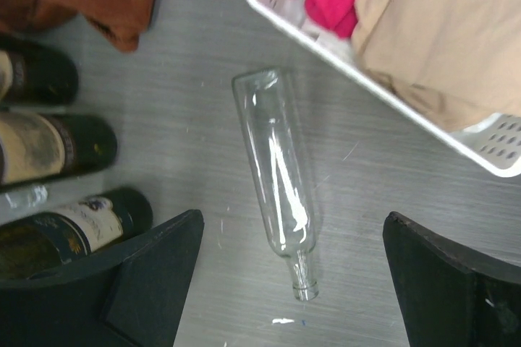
The side of the gripper that the basket at column 506, row 146 is on is the right.
In the pointing direction, the distance still to close between the jaws and the wine bottle at column 48, row 146 is 0.126 meters.
Compared with the jaws, the wine bottle at column 48, row 146 is off to the left.
The gripper's remaining advance to be level with the basket at column 506, row 146 is 0.130 meters.
